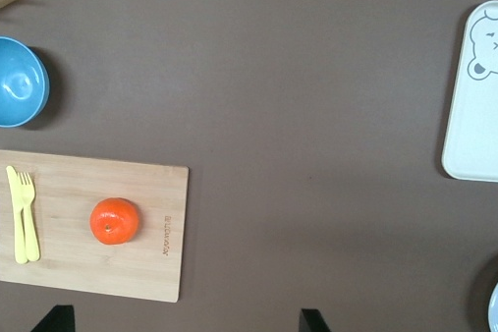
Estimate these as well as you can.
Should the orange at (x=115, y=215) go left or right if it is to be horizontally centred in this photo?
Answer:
right
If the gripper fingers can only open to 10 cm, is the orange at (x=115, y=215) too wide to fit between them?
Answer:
No
